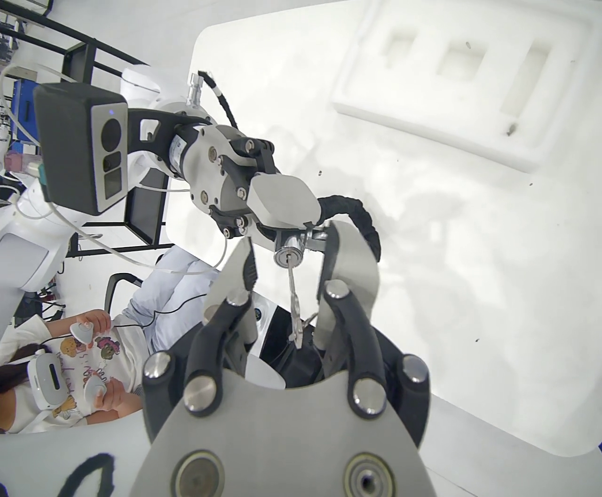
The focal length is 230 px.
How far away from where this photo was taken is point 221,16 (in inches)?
49.74

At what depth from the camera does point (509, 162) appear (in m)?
0.270

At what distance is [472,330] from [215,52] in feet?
2.590

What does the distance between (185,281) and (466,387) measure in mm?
801

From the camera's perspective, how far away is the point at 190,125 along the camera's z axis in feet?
0.654

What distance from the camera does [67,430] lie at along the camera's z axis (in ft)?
0.859

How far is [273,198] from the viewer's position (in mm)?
143

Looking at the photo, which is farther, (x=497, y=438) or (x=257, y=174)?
(x=497, y=438)

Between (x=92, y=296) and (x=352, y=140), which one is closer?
(x=352, y=140)

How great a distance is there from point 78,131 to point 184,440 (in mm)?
143

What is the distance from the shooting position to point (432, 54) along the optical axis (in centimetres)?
29.4

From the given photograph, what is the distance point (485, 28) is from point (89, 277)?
3.553 m

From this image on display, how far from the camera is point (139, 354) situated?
76.1 centimetres

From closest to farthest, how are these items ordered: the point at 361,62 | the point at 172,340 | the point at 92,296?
the point at 361,62
the point at 172,340
the point at 92,296

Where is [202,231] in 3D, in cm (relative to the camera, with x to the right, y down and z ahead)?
(-24.4, -2.3, 60.7)

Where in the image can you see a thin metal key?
(292, 292)

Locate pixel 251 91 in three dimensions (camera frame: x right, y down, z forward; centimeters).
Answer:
(-9.3, -33.3, 49.4)

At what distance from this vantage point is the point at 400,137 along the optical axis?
354 mm
